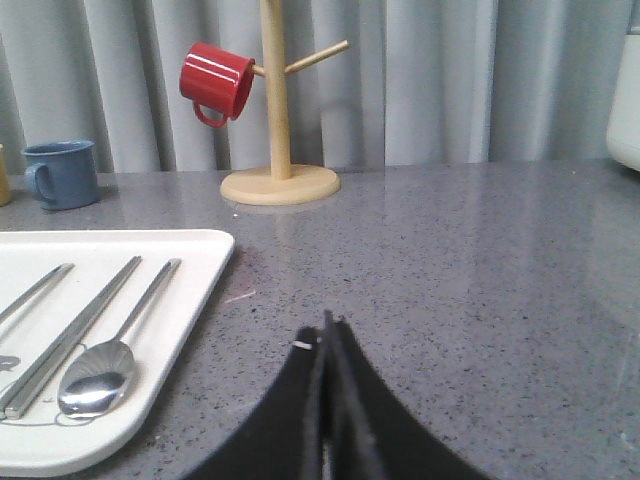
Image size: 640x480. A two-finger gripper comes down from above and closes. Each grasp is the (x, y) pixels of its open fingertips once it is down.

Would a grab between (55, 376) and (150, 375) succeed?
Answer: Yes

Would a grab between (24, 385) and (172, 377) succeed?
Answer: No

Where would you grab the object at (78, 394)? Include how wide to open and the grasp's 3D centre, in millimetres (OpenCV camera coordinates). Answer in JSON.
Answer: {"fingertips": [[54, 378], [148, 375]], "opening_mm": 51, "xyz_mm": [-117, 81, 270]}

